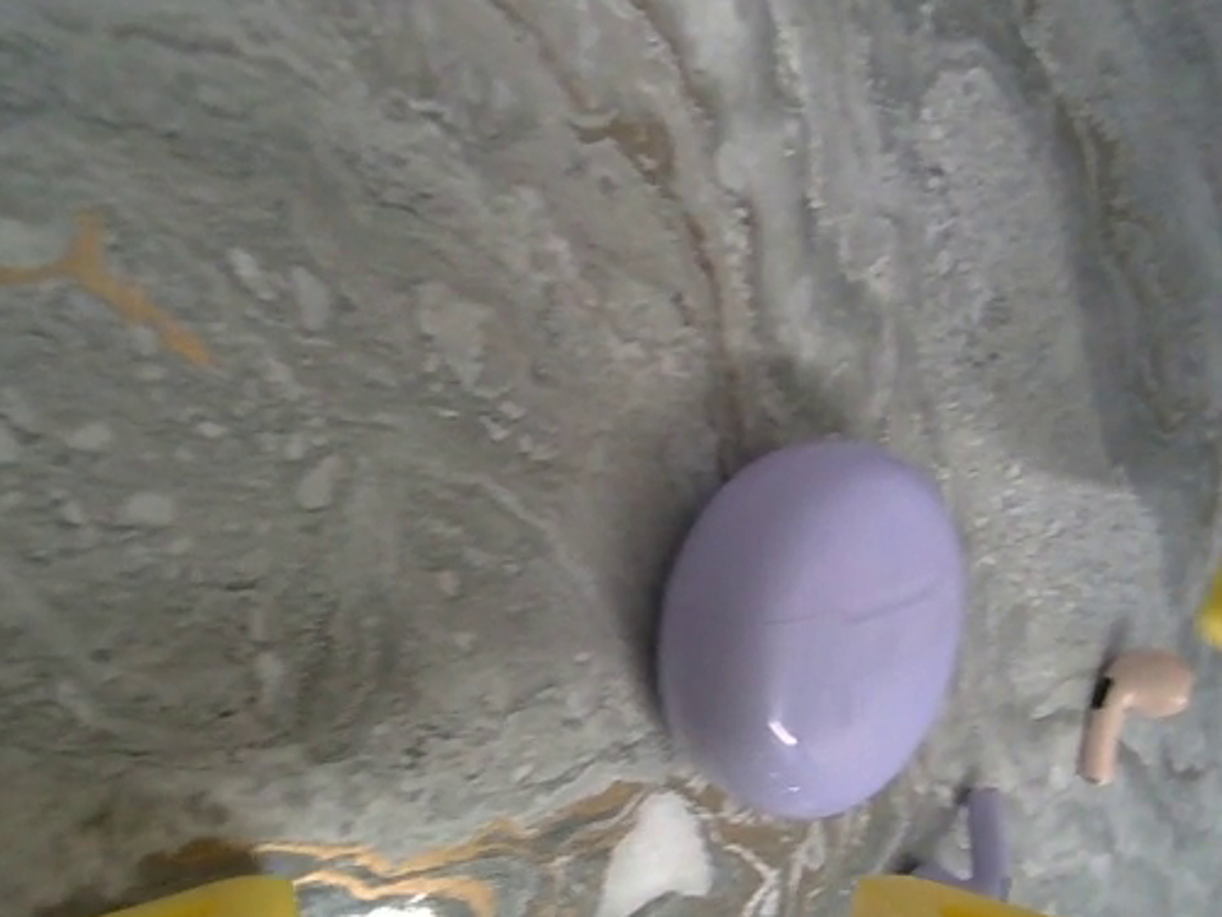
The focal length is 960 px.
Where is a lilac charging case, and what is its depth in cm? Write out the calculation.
Location: (817, 590)
Edges: (751, 804), (871, 445)
Apparent size = √((871 − 751)² + (804 − 445)²) = 379 px
Real size ≈ 4.7 cm
Distance from the camera = focal length × real size ÷ apparent size = 960 × 4.7 ÷ 379 = 11.9 cm
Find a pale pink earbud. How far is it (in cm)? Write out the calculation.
Location: (1147, 683)
Edges: (1083, 746), (1178, 657)
Apparent size = √((1178 − 1083)² + (746 − 657)²) = 130 px
Real size ≈ 2.9 cm
Distance from the camera = focal length × real size ÷ apparent size = 960 × 2.9 ÷ 130 = 21.4 cm
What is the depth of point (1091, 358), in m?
0.189
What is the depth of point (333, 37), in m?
0.086
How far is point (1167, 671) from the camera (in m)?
0.213
